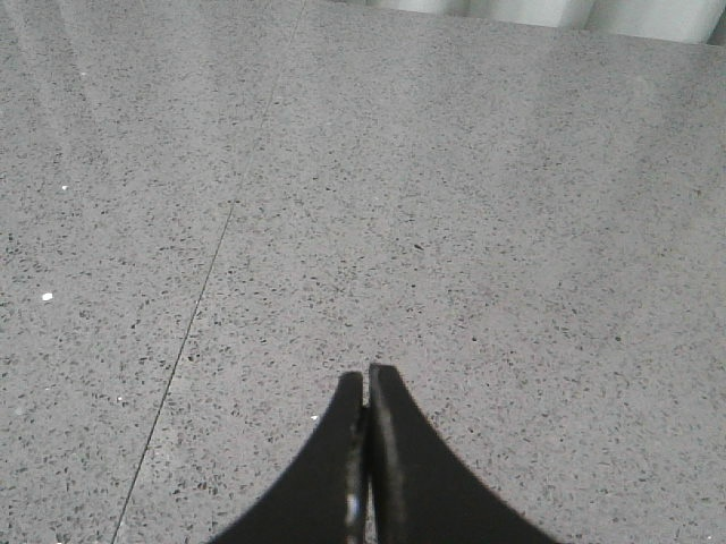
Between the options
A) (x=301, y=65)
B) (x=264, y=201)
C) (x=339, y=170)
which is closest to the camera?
(x=264, y=201)

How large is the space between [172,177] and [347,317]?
164mm

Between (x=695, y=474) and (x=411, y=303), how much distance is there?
0.161 meters

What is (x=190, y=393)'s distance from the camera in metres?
0.273

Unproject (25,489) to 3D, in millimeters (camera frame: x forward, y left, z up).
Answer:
(237, 141, -97)

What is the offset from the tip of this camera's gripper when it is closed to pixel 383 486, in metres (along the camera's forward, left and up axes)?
(-0.036, -0.001, -0.001)

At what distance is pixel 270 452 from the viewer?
25.6cm

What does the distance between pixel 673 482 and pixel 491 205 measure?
0.198 meters

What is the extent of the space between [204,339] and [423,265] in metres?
0.137

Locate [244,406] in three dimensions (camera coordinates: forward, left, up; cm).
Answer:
(27.1, 5.6, -7.1)

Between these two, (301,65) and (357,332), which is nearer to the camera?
(357,332)

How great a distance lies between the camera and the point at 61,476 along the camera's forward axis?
0.794 ft

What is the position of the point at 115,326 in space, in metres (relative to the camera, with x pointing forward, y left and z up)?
(0.295, 0.128, -0.036)

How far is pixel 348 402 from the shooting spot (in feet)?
0.317

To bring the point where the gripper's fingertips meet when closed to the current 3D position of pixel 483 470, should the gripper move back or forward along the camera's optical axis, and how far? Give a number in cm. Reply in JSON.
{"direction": "forward", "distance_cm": 14.3}

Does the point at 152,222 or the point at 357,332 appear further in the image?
the point at 152,222

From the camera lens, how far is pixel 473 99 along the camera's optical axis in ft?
1.597

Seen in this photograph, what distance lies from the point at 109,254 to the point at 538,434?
25.6cm

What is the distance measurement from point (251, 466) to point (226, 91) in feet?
1.040

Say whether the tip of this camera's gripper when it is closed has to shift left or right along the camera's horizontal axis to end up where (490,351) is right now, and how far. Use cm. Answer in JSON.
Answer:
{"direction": "right", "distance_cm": 6.9}

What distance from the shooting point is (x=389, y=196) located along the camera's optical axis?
0.388 metres

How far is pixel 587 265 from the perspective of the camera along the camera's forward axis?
0.358 meters

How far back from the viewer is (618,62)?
0.559 metres

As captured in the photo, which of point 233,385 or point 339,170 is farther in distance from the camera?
point 339,170

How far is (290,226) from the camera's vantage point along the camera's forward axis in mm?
359

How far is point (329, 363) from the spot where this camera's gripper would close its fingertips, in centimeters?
17.8

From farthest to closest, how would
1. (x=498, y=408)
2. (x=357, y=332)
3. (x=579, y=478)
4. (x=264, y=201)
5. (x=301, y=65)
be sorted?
1. (x=301, y=65)
2. (x=264, y=201)
3. (x=357, y=332)
4. (x=498, y=408)
5. (x=579, y=478)
